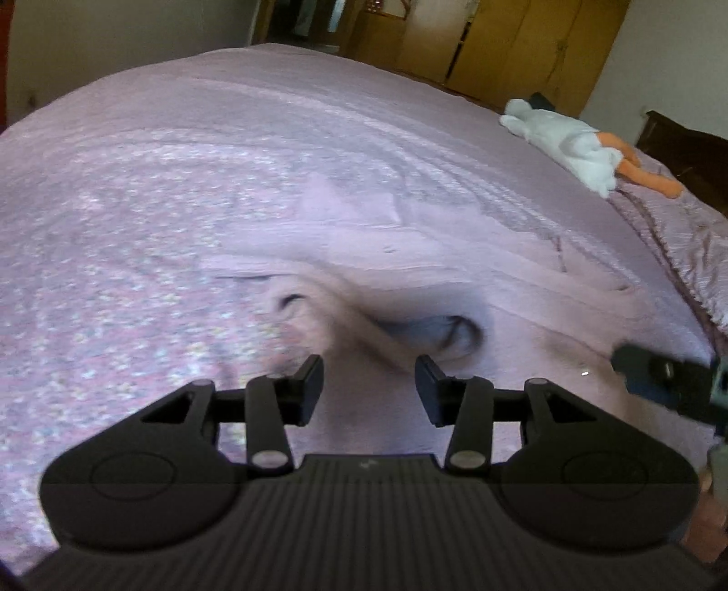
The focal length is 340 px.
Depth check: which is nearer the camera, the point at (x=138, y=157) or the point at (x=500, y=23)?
Comparing the point at (x=138, y=157) with the point at (x=500, y=23), the nearer to the camera is the point at (x=138, y=157).
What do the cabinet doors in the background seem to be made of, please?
They seem to be made of wood.
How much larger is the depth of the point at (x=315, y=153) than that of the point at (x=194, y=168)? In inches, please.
The camera's distance to the point at (x=315, y=153) is greater than its distance to the point at (x=194, y=168) by 3.4 inches.
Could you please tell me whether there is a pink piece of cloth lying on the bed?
Yes, there is.
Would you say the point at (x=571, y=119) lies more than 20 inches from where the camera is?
yes
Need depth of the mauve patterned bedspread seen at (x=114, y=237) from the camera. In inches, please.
The depth of the mauve patterned bedspread seen at (x=114, y=237) is 8.0 inches.
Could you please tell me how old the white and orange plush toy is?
I'm sorry, but the photo can't show how old the plush toy is.
